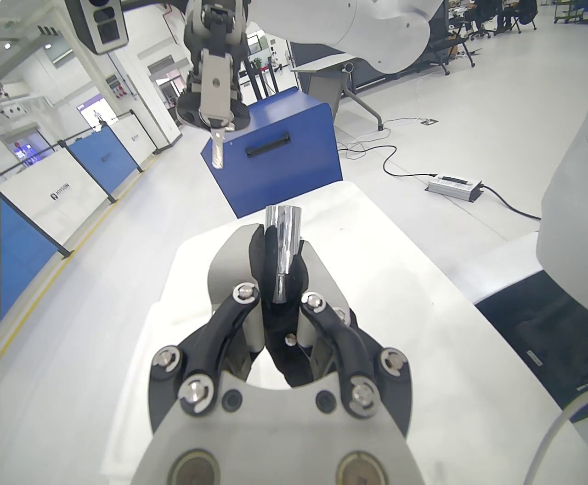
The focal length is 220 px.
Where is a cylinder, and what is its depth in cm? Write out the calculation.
Location: (285, 217)
Opposite edges: (283, 205), (283, 302)
Apparent size = 302 - 205 = 97 px
True size ≈ 5.0 cm
Depth = focal length × true size / apparent size = 220 × 5.0 / 97 = 11.3 cm
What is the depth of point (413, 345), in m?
0.301
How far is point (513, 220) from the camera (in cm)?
105.7
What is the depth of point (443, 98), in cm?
244.2
